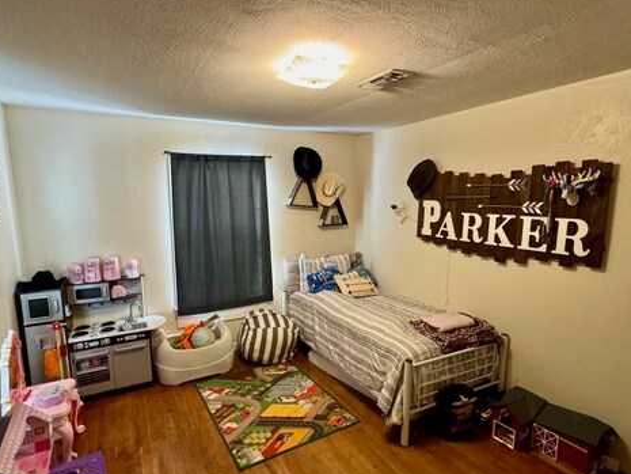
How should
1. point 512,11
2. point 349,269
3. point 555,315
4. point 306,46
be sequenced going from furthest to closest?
1. point 349,269
2. point 555,315
3. point 306,46
4. point 512,11

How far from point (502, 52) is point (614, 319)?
1.67 metres

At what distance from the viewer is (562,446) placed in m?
2.20

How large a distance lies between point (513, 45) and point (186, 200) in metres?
2.75

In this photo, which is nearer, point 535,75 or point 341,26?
point 341,26

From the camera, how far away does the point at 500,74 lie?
2.11 m

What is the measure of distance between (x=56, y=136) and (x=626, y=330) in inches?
166

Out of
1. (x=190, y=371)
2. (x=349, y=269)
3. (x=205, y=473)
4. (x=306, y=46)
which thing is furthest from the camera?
(x=349, y=269)

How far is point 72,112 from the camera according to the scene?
2.87 m

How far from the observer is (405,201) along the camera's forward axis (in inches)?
143

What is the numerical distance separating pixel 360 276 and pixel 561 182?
2.02 m

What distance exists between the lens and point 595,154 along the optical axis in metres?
2.26

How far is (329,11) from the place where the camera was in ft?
4.42

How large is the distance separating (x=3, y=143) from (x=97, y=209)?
779mm

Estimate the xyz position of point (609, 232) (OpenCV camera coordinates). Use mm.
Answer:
(1722, -16, 2197)

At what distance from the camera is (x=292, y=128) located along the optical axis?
382 cm

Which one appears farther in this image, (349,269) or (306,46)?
(349,269)

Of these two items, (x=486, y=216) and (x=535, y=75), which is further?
(x=486, y=216)

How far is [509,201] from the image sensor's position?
267 centimetres

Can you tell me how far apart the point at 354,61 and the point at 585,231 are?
173 centimetres

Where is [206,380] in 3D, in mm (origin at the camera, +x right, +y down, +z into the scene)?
(-995, 1311, 3095)

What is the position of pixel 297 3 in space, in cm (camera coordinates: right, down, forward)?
(-7, -82, 129)

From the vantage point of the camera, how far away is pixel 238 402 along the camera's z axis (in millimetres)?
2766
